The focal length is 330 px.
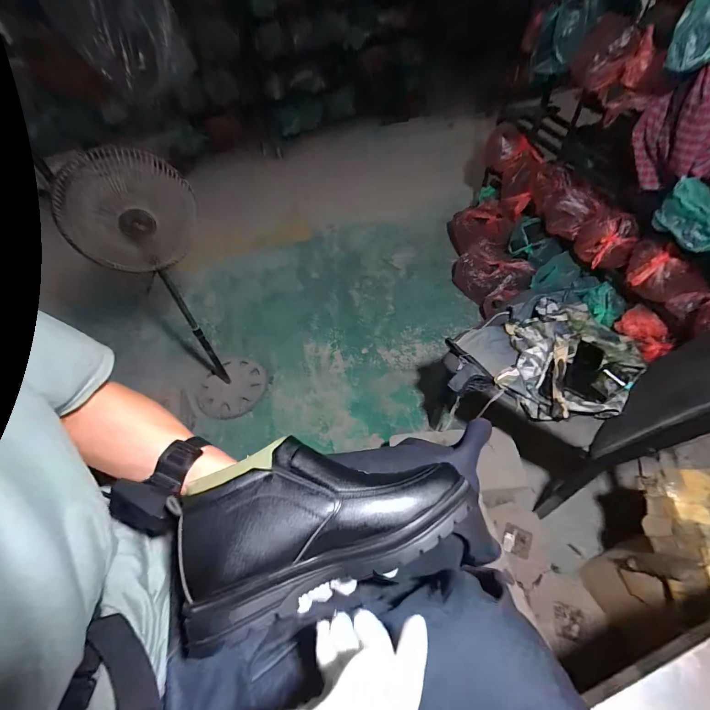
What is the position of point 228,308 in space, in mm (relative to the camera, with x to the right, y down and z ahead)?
(-673, -247, 1767)

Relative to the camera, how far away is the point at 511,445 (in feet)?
3.408

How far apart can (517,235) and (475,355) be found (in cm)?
92.5

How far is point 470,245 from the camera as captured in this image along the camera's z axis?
1.790 meters

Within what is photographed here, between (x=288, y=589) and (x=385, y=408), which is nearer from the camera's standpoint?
(x=288, y=589)

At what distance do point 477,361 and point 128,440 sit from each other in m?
0.804

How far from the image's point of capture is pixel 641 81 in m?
1.031

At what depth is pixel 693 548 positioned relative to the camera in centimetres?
66.8

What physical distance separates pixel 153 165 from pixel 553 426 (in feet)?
3.570

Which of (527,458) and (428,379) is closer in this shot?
(527,458)

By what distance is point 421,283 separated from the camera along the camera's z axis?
5.810ft

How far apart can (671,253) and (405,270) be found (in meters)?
1.054

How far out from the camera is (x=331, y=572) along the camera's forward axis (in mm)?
285

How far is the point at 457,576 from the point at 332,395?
108.0 centimetres

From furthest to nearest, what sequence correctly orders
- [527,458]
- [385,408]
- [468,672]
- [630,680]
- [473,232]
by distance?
[473,232]
[385,408]
[527,458]
[630,680]
[468,672]

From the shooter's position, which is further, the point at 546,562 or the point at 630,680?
the point at 546,562

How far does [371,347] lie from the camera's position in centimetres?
151.6

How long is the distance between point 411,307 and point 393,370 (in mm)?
379

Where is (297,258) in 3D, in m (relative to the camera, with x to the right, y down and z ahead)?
(-0.312, -0.524, 1.805)

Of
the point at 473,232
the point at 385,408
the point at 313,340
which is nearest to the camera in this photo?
the point at 385,408

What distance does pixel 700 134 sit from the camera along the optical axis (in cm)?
88.5

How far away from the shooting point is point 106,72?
6.352 feet

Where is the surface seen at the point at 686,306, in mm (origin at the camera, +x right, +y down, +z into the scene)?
(1064, -156, 1066)
